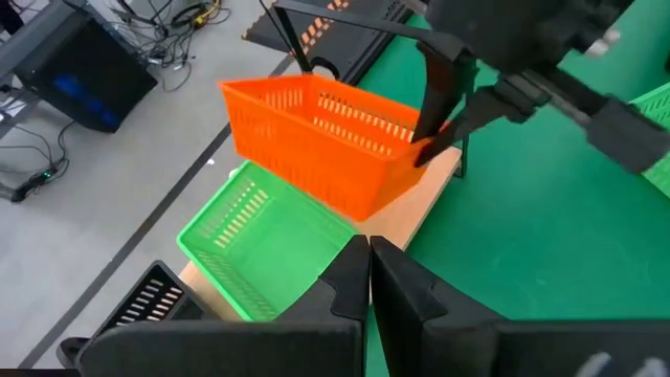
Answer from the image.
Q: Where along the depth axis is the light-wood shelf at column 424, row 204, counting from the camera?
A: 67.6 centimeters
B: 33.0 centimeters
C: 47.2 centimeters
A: B
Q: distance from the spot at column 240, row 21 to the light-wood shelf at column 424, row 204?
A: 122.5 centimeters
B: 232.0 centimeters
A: B
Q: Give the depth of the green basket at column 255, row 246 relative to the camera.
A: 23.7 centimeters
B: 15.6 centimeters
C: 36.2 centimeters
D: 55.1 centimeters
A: C
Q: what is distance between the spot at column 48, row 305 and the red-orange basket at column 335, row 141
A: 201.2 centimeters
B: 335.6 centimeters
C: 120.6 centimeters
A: A
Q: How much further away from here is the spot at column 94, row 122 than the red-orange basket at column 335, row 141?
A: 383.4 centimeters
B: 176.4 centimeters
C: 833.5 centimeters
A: B
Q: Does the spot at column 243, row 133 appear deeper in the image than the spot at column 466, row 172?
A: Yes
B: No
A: B
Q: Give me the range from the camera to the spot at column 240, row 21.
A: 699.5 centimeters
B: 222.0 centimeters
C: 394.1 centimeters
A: B
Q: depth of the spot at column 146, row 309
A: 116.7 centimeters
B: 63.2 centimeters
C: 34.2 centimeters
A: C
